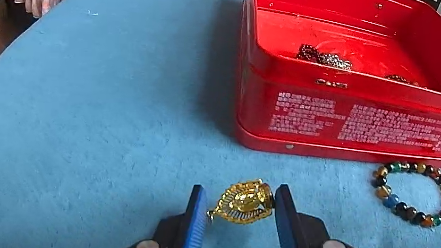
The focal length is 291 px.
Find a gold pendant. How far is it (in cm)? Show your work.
Position in the image: (242, 203)
Edge pixels: (236, 183), (243, 224)
Apparent size = √((243 - 236)² + (224 - 183)²) = 42 px
Real size ≈ 1.8 cm
Distance = focal length · real size / apparent size = 291 · 1.8 / 42 = 12.5 cm
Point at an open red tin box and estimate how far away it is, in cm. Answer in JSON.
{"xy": [381, 117], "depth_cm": 15.5}
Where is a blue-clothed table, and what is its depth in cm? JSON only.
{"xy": [74, 121], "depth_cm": 17.1}
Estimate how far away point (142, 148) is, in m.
0.166
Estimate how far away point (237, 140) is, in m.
0.183
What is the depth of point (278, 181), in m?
0.165
